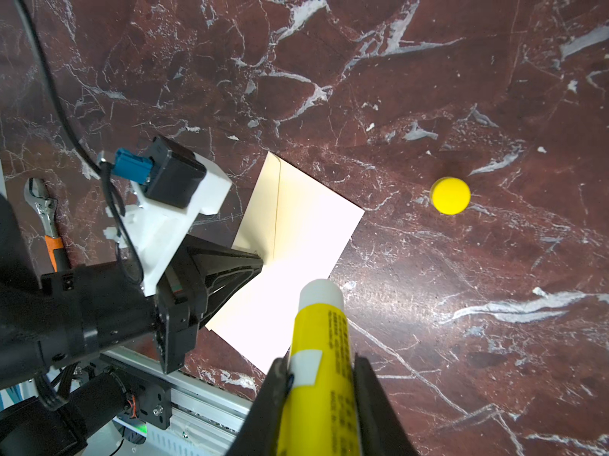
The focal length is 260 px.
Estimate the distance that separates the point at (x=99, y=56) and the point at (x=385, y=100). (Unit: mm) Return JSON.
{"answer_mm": 352}
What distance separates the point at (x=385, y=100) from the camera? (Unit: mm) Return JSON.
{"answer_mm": 209}
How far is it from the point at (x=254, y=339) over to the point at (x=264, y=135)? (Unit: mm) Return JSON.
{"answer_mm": 216}
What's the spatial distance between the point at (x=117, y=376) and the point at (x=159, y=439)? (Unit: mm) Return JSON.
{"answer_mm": 114}
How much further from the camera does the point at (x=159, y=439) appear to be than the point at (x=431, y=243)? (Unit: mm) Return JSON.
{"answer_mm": 200}
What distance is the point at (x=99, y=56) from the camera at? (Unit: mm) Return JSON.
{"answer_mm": 326}
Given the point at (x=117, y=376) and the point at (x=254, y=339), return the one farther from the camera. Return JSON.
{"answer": "point at (x=117, y=376)"}
